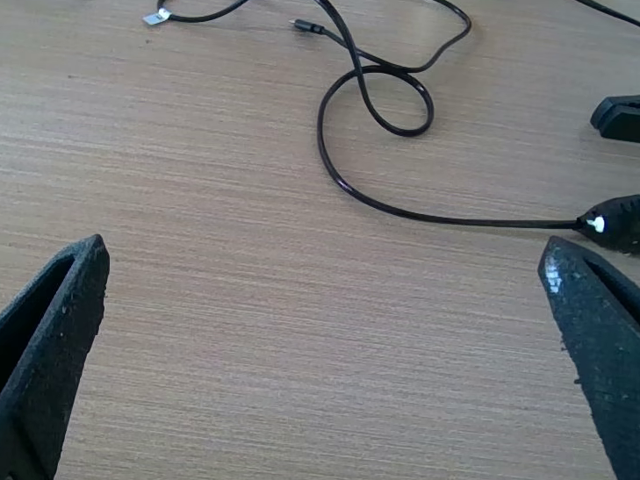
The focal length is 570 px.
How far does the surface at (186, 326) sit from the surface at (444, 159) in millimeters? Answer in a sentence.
Measured point to point, the surface at (444, 159) and the surface at (186, 326) are 183 millimeters apart.
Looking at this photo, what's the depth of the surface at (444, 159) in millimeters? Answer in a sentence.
The camera is separated from the surface at (444, 159) by 343 millimeters.
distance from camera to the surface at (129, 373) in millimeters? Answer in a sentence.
The surface at (129, 373) is at a depth of 239 millimeters.
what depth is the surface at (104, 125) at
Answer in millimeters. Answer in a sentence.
Measured from the camera, the surface at (104, 125) is 325 millimeters away.
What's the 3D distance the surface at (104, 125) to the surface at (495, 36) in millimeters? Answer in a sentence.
distance from the surface at (104, 125) to the surface at (495, 36) is roughly 281 millimeters
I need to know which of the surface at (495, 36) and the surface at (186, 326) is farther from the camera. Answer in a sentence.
Of the surface at (495, 36) and the surface at (186, 326), the camera is farther from the surface at (495, 36).
